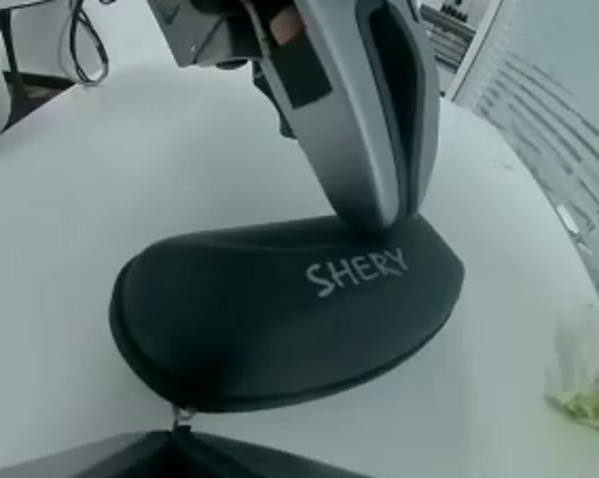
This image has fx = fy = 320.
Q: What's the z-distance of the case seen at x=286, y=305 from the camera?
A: 10.9 cm from the camera.
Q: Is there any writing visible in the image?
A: Yes, the word "SHERY" appears in light letters.
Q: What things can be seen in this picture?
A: zippered case, grey gripper-like device, white table, looped cable
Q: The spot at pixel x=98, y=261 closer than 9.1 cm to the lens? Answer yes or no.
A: no
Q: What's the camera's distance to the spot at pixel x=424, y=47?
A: Close to 14.9 cm.
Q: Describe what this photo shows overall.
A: A dark zippered case with lettering on it lies on a white surface, with a grey and black gripper-like device touching its top edge. Another dark shape sits at the bottom of the view, a looped dark cable is at the upper left, and something pale with a bit of green is at the right edge.
